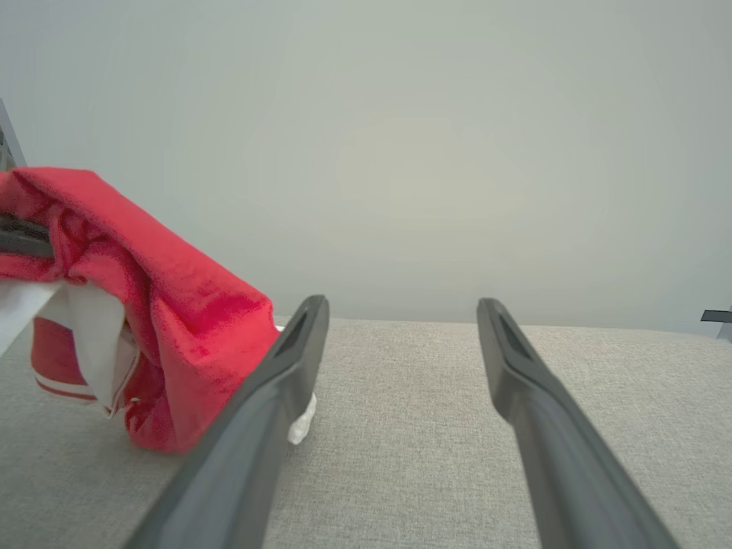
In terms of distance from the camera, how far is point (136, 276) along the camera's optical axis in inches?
6.80

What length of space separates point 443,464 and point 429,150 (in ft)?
1.306

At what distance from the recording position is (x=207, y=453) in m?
0.064

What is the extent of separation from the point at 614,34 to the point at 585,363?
14.68 inches

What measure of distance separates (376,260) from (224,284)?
1.369 feet

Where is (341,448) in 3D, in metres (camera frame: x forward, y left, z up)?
(0.256, 0.017, -0.119)

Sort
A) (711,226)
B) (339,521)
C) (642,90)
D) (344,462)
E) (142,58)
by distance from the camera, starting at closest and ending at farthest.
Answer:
1. (339,521)
2. (344,462)
3. (642,90)
4. (711,226)
5. (142,58)

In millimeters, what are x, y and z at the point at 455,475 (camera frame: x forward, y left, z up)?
(233, -57, -127)

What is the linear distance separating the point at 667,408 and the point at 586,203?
0.302m

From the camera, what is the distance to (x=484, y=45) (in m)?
0.437

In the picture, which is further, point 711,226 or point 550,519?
point 711,226

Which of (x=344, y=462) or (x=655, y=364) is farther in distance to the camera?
(x=655, y=364)

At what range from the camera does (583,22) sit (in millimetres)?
402

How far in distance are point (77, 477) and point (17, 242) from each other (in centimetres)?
17.1

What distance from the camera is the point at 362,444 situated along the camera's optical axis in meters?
0.259

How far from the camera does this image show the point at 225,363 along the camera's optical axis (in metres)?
0.180

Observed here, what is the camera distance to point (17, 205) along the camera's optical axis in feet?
0.519

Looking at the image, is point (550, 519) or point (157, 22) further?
point (157, 22)

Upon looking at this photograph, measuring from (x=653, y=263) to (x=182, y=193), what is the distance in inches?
28.73

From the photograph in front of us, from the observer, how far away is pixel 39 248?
164 millimetres

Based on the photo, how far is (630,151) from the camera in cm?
44.9

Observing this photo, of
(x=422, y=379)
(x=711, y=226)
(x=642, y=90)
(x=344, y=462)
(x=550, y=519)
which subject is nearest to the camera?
(x=550, y=519)

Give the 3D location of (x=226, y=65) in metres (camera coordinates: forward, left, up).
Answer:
(0.519, 0.192, 0.287)
